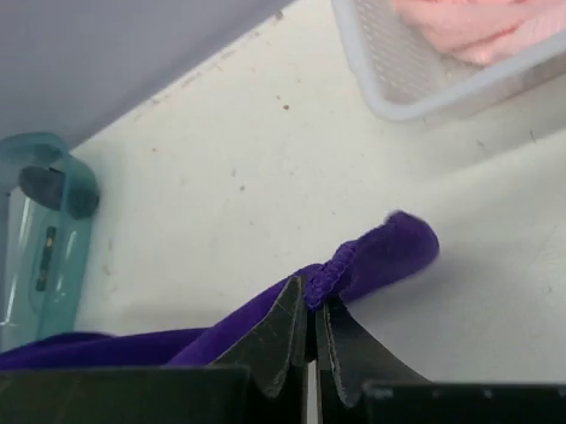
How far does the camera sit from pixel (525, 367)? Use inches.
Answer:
About 13.3 in
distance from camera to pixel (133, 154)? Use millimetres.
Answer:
About 716 mm
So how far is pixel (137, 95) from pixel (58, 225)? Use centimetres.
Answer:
About 22.9 cm
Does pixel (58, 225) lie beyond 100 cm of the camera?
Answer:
Nope
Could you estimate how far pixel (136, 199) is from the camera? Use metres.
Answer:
About 0.685 m
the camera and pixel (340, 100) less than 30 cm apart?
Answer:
Nope
